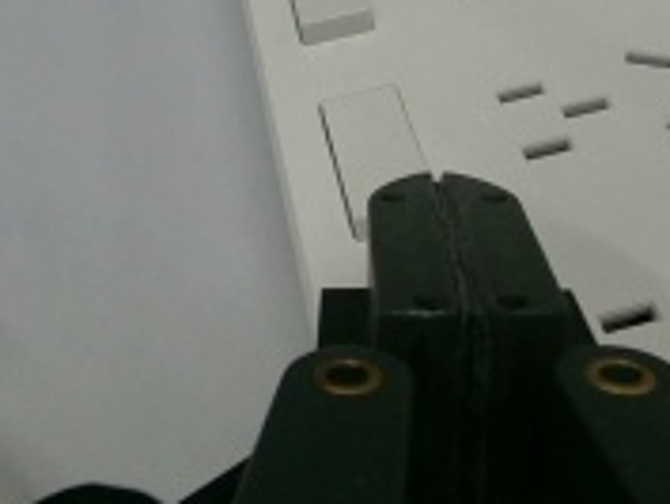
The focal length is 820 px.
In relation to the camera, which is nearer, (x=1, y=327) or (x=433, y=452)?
(x=433, y=452)

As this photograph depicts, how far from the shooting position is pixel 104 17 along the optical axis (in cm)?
19.6

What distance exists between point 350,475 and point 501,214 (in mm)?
41

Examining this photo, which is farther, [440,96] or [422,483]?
[440,96]

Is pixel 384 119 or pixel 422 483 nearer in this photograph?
pixel 422 483

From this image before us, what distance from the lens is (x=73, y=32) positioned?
0.639ft

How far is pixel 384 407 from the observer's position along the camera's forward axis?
6.9 centimetres

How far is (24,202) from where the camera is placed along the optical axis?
168 millimetres

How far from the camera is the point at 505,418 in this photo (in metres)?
0.080

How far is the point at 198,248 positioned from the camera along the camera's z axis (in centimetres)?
15.6

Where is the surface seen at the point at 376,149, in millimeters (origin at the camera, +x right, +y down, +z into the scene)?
(7, -17, 132)

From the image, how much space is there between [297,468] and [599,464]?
2.3 centimetres

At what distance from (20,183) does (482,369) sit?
0.124m

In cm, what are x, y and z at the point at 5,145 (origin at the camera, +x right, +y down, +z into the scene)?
(-7.0, -2.3, 17.7)

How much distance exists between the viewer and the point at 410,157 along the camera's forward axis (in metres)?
0.130

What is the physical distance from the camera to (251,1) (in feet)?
0.513

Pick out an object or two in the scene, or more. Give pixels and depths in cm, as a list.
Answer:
- rocker switch [372,157]: 13.1 cm

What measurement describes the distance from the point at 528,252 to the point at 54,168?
0.118 m
